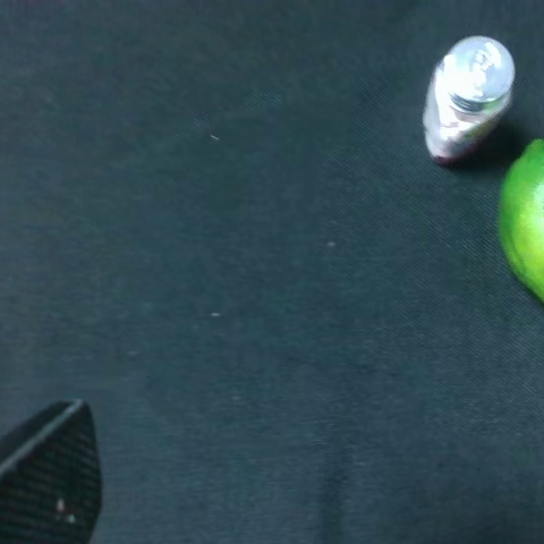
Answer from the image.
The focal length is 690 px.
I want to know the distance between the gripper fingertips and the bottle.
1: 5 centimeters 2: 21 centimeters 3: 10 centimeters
2
